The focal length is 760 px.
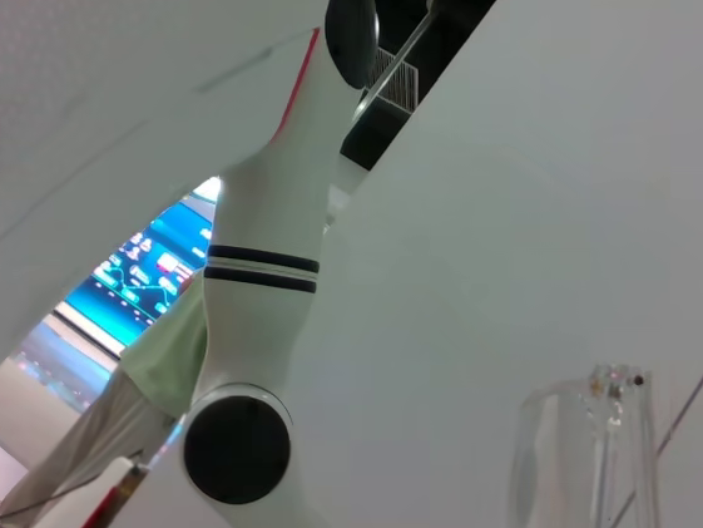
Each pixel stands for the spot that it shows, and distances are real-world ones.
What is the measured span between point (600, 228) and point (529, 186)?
0.228ft

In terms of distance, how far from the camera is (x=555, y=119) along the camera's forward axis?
670mm

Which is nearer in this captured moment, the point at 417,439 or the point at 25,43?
the point at 25,43

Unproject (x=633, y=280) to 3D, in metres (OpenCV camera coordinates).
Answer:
(0.234, 0.014, 0.632)

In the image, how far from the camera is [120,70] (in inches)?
8.87

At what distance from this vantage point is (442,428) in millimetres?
612

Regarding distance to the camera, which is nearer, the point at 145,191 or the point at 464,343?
the point at 145,191

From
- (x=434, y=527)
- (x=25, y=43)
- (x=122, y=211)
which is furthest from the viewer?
(x=434, y=527)

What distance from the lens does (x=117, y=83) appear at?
228 mm

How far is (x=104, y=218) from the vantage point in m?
0.271

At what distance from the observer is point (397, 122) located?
8.525 feet

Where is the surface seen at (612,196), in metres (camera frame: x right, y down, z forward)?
(0.223, -0.058, 0.650)

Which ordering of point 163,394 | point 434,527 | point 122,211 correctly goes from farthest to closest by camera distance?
point 163,394 > point 434,527 > point 122,211

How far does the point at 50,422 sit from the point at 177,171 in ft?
8.025

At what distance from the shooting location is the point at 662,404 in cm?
60.8

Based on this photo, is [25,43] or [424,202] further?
[424,202]

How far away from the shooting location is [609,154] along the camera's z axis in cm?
66.0

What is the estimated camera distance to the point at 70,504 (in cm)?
155.2

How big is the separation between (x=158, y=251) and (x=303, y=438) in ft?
10.401

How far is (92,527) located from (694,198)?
4.201 ft

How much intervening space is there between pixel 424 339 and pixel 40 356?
2.957 m

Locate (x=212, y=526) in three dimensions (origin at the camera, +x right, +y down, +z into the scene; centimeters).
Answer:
(-11.0, 20.7, 60.4)

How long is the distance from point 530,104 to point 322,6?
40.0 cm
